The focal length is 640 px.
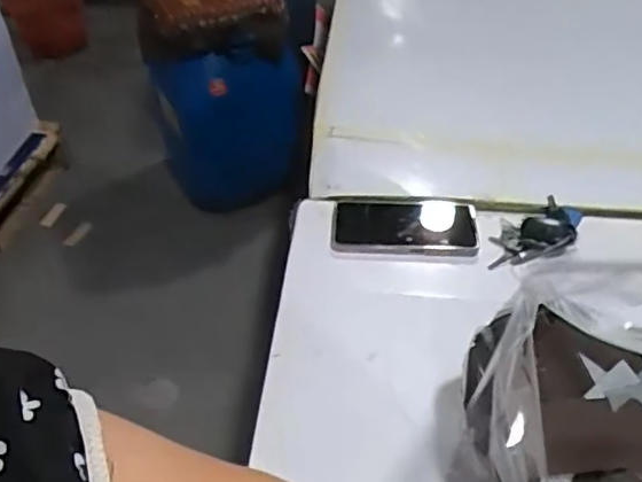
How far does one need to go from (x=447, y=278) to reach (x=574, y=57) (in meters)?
0.93

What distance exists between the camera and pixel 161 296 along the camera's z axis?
171.3 centimetres

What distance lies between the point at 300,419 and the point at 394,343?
0.399 ft

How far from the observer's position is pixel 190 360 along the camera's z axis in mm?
1680

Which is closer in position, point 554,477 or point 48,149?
point 554,477

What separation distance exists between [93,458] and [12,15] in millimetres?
2708

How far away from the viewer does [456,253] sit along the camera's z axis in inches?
29.24

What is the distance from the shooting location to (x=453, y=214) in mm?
774

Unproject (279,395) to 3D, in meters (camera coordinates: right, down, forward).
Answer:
(-0.040, 0.149, 0.619)

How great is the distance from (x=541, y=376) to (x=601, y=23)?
3.868 feet

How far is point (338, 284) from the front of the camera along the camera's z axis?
700 millimetres

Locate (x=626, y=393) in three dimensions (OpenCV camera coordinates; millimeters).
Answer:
(219, 109, 456)

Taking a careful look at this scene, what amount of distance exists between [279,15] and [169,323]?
0.83m

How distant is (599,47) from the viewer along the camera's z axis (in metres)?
1.38

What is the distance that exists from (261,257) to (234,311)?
0.531 ft

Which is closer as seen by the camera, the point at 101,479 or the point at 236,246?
the point at 101,479

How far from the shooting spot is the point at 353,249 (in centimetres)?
73.7

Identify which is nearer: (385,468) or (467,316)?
(385,468)

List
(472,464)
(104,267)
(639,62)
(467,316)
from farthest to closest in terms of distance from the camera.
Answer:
(104,267) → (639,62) → (467,316) → (472,464)

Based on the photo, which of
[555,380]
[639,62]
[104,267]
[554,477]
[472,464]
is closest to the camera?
[554,477]

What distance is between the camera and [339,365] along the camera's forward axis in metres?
0.63

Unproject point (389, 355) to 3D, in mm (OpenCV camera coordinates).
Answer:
(68, 114, 641)

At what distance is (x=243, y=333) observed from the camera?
168.0 centimetres
